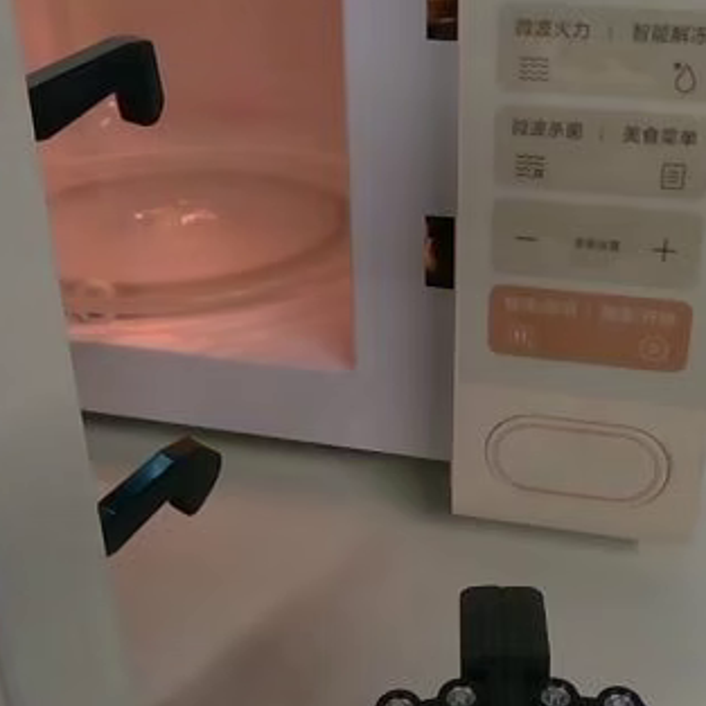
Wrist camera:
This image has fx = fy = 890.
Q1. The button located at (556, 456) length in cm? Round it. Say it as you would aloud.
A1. six centimetres

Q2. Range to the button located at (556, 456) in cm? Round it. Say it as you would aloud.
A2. twenty-eight centimetres

